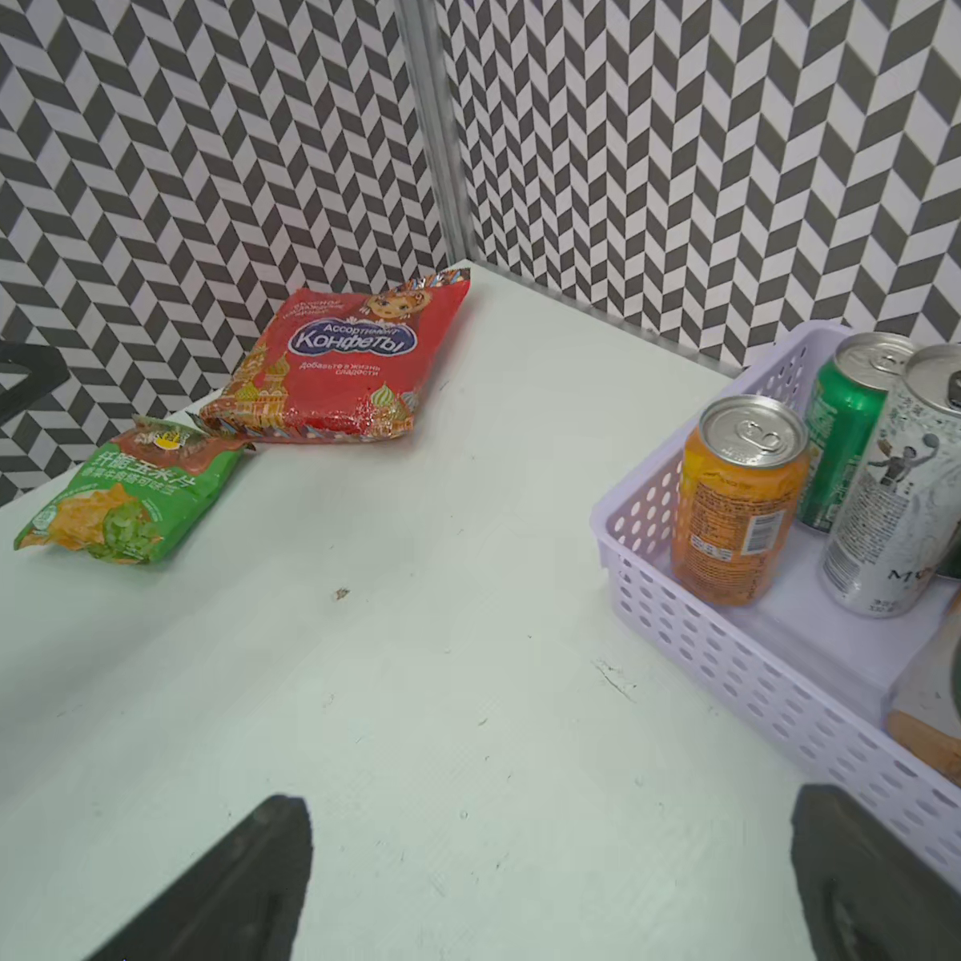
<question>Is the strip of image to the left of the silver-white can at <959, 408> narrower than the strip to its right?</question>
<answer>no</answer>
<question>Swinging the camera left or right: which one points it more away from the silver-white can at <959, 408>?</question>
<answer>left</answer>
